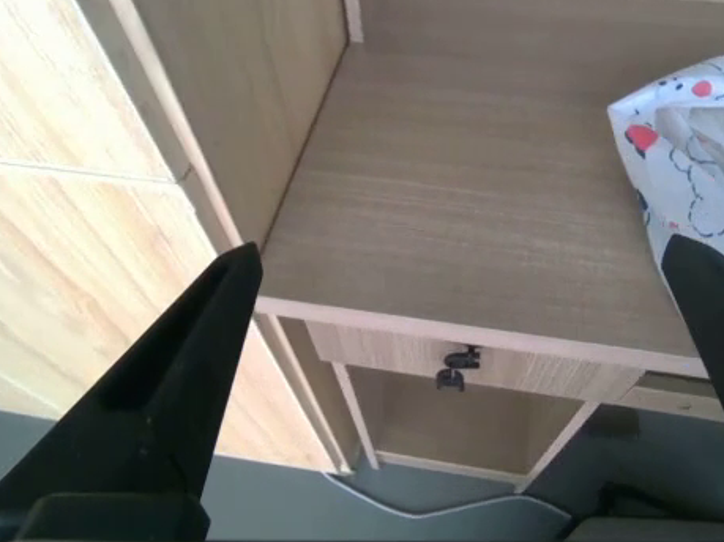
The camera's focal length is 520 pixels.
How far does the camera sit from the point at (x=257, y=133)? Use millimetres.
397 millimetres

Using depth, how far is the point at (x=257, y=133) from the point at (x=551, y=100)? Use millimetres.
299 millimetres

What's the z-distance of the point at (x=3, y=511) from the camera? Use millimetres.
71 millimetres

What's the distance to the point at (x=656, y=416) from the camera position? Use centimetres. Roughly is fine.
101 centimetres

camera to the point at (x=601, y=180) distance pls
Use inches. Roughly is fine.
18 inches

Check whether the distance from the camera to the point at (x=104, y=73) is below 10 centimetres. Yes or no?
no

